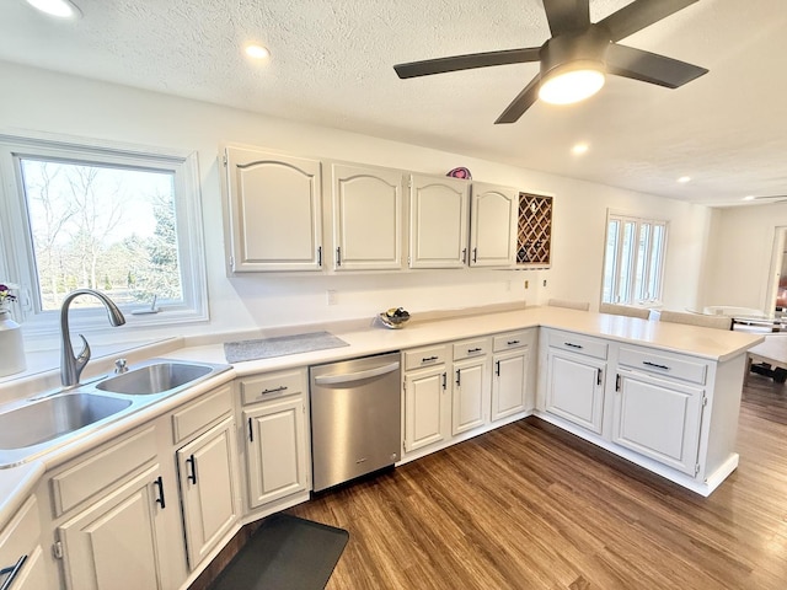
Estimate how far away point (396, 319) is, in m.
2.570
